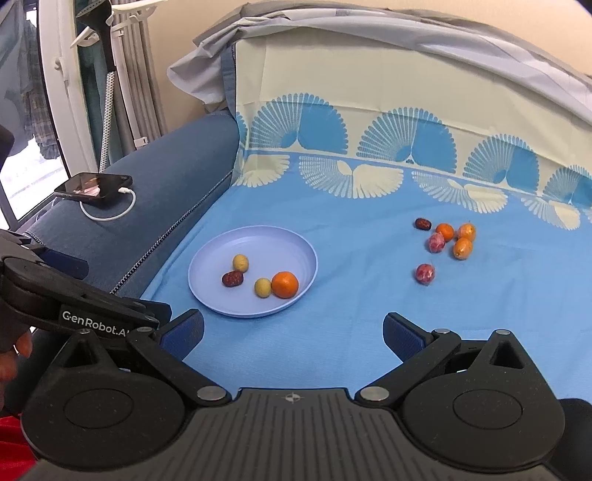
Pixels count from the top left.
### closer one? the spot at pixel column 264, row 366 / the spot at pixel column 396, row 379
The nearer one is the spot at pixel column 396, row 379.

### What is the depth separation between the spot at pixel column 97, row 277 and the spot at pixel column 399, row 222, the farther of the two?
by 8.2 in

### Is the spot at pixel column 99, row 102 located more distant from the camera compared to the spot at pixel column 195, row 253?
Yes

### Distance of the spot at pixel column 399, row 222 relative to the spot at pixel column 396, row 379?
I get 19.7 in.

